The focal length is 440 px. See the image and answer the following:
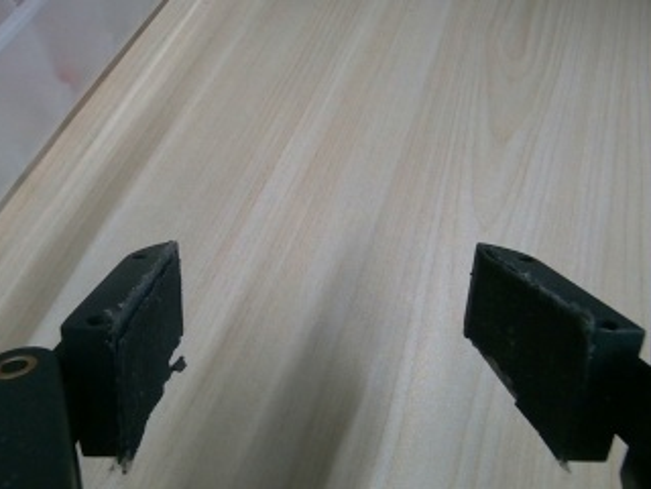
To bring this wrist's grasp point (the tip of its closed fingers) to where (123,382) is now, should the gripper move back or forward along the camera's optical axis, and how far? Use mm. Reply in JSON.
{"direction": "back", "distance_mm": 49}

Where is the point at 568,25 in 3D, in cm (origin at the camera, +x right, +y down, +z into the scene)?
(12.2, -11.0, 23.2)

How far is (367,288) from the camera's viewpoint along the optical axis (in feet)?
0.489

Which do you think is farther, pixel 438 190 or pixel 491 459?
pixel 438 190

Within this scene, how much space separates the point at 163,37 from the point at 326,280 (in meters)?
0.118

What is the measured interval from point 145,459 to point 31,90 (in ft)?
0.348

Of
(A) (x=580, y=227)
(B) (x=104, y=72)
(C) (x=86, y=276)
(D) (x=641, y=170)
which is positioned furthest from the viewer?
(D) (x=641, y=170)

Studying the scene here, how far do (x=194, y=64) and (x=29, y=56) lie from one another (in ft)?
0.232

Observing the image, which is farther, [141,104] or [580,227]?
[580,227]

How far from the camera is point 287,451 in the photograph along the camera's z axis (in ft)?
0.405

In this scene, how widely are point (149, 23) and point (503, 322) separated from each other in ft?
0.558

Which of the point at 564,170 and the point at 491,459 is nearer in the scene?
the point at 491,459

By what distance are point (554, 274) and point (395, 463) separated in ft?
0.248

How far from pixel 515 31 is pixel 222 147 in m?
0.159

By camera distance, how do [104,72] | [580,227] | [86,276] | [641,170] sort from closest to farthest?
1. [86,276]
2. [104,72]
3. [580,227]
4. [641,170]

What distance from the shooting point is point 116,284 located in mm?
73

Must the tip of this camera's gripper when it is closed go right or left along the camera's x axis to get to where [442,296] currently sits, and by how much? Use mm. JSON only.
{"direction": "right", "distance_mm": 39}

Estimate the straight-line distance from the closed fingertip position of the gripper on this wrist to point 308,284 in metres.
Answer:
0.033

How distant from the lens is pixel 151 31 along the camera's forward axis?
0.171 metres

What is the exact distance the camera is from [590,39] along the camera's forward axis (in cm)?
23.1

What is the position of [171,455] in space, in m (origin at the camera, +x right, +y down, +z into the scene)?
(-0.042, 0.057, 0.116)

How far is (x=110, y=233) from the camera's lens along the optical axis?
5.32 inches

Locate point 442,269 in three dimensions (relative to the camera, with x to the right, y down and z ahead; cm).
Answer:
(4.1, 0.9, 15.9)

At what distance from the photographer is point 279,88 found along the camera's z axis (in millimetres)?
174

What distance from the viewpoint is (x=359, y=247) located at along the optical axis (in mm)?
154

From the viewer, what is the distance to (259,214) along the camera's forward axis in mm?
150

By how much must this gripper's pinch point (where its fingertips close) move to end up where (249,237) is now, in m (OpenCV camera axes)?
(-0.026, -0.009, 0.033)
